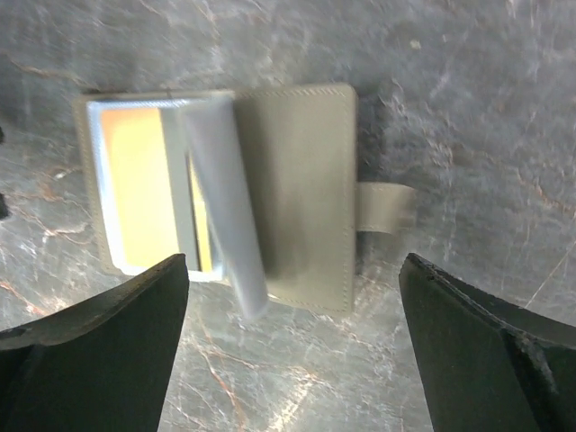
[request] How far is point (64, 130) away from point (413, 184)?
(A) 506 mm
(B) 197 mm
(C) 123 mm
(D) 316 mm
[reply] B
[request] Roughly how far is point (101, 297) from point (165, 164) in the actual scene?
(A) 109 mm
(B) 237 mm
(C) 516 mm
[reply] A
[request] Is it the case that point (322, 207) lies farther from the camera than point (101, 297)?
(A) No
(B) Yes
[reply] B
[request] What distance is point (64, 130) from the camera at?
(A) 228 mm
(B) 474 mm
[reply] A
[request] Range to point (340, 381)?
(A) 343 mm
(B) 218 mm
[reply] B
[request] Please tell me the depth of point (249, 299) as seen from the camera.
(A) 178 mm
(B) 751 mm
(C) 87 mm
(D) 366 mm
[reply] A
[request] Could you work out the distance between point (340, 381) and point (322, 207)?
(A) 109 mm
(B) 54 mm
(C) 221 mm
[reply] A
